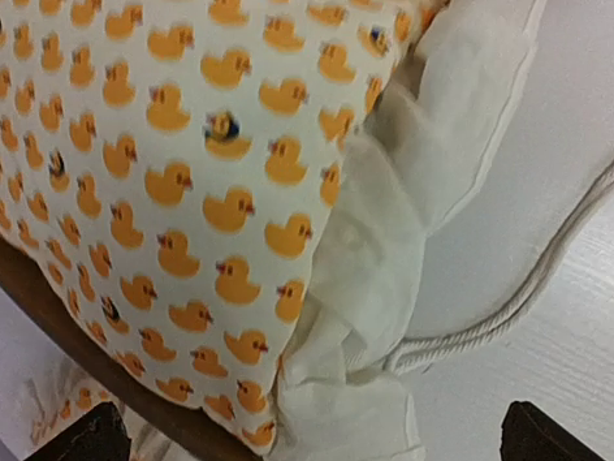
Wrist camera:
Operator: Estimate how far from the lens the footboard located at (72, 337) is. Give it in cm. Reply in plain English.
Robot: The estimated depth of the footboard located at (72, 337) from the camera is 19.8 cm.
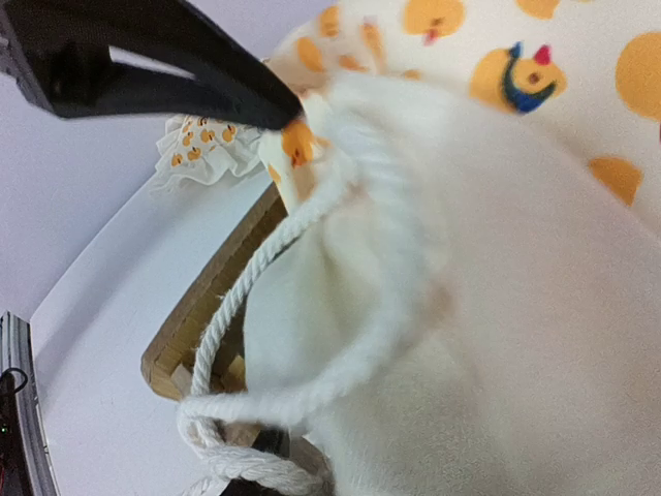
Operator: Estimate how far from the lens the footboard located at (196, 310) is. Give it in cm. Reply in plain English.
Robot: The estimated depth of the footboard located at (196, 310) from the camera is 13.2 cm.
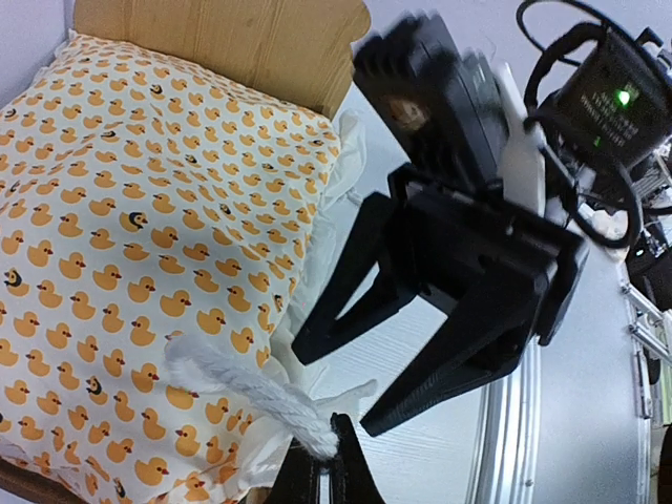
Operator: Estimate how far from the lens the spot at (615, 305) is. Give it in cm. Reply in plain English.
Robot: The estimated depth of the spot at (615, 305) from the camera is 68.6 cm.
